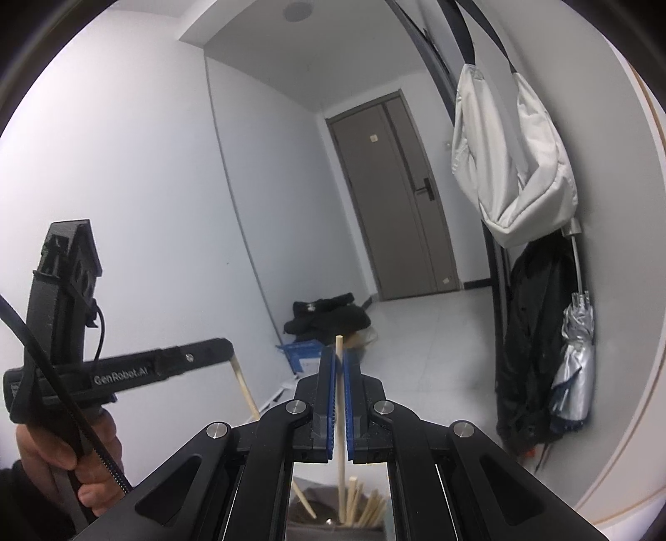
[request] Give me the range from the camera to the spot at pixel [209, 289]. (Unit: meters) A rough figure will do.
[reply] 1.09 m.
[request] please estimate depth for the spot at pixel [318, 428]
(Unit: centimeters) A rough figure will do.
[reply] 7 cm.
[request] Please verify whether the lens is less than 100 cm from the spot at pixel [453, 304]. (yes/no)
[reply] No.
